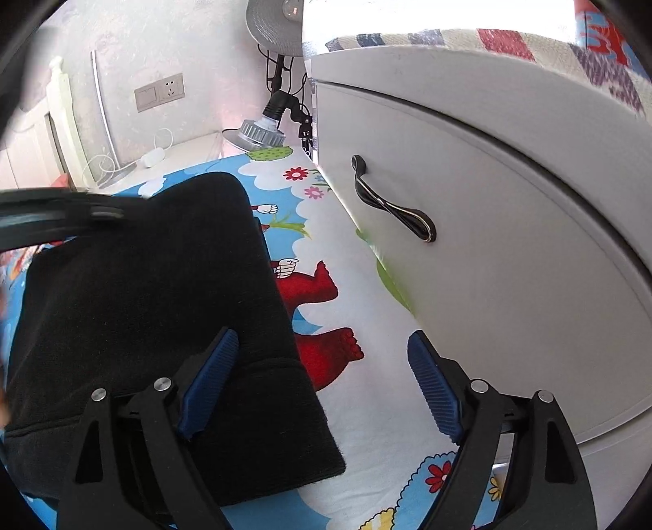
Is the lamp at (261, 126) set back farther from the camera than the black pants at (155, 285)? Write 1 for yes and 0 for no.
1
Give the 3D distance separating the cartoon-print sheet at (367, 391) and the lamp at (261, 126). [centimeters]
55.0 cm.
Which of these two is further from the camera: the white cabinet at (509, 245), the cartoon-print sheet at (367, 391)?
The cartoon-print sheet.
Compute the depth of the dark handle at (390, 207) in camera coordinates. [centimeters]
16.3 cm.
